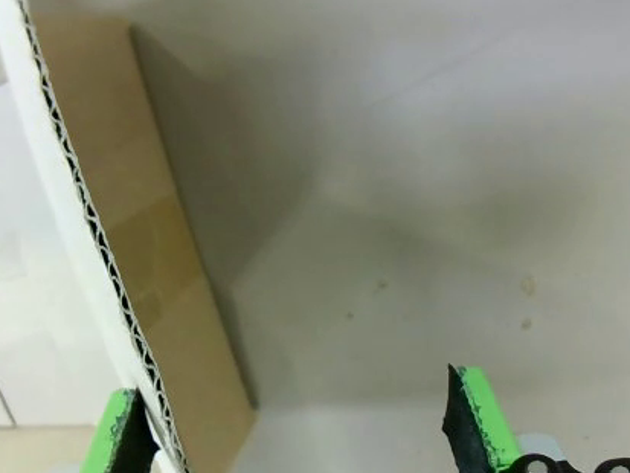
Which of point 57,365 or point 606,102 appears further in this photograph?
point 57,365

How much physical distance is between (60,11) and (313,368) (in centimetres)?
26.3

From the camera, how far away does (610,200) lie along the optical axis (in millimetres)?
258

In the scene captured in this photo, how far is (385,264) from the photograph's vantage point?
11.62 inches

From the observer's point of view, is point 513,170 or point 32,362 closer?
point 513,170

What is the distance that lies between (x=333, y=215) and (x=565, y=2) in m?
0.163

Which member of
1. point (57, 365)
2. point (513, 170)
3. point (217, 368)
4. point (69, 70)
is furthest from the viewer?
point (57, 365)

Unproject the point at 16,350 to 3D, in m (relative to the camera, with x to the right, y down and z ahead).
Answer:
(-0.225, 0.084, 0.371)

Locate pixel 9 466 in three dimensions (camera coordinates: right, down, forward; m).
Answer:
(-0.223, 0.168, 0.341)

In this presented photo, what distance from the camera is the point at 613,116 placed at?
0.245 m

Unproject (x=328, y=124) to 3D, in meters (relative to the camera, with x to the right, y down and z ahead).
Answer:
(0.007, -0.057, 0.279)

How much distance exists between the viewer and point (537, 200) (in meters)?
0.267

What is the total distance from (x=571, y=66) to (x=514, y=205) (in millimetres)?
76

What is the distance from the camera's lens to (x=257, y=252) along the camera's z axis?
1.014 ft

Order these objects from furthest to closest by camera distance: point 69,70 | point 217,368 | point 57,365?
point 57,365 > point 217,368 > point 69,70

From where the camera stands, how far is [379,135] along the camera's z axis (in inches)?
10.85

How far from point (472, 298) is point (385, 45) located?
13.9 centimetres

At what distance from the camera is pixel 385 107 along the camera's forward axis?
270 millimetres

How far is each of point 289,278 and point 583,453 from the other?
0.215 metres

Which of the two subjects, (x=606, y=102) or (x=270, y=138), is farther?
(x=270, y=138)

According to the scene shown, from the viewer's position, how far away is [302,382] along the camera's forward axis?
328 mm

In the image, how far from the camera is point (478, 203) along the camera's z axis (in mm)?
275

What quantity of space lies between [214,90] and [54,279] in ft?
0.554
